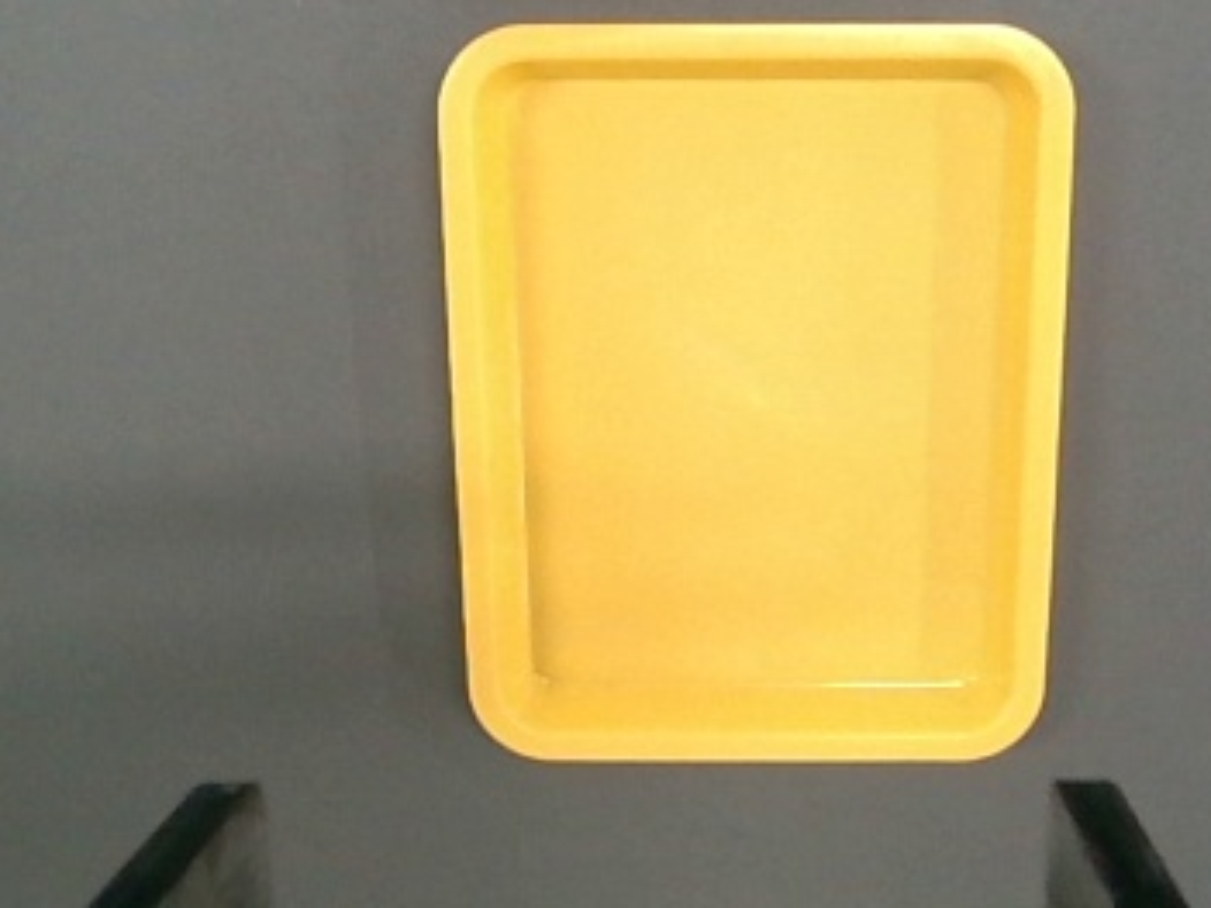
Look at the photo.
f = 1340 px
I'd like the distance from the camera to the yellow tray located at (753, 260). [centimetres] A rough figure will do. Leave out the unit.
59
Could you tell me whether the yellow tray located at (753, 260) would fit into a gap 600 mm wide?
Yes.
